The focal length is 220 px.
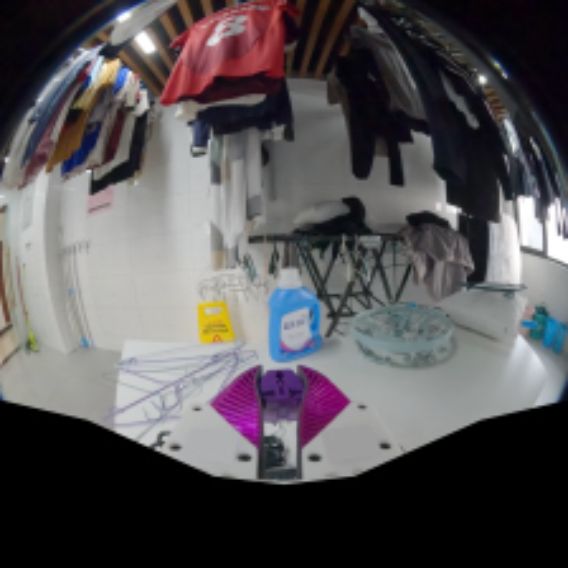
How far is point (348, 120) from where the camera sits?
957 millimetres

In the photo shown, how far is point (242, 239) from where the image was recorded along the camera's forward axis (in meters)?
0.976

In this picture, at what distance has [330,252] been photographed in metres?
1.629

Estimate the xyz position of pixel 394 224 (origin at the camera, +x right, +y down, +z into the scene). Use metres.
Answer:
(0.946, -0.504, 1.697)

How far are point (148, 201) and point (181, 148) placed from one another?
0.503 m

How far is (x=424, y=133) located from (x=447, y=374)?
0.998 meters

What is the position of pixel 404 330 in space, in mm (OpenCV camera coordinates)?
(347, 138, 564)

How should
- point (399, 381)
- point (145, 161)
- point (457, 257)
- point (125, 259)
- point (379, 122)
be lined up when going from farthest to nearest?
point (125, 259), point (145, 161), point (457, 257), point (379, 122), point (399, 381)

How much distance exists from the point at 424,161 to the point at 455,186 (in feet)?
2.362

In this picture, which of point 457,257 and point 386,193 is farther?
point 386,193

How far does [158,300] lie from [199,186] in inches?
38.73

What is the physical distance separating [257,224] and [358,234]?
1.830 feet

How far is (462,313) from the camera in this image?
1.824 ft

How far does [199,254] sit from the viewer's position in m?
1.605

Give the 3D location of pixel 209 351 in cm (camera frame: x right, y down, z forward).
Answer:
(-21.8, 19.8, 59.9)

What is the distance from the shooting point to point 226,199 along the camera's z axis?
3.114 ft

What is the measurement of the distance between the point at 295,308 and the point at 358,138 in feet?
3.393

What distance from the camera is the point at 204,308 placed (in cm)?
146.0

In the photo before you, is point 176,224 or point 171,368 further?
point 176,224

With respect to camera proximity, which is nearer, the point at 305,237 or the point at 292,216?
the point at 305,237

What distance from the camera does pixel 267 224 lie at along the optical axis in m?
1.607

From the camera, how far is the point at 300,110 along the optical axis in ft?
4.584

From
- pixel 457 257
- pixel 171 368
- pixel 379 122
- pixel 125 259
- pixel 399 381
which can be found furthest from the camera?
pixel 125 259
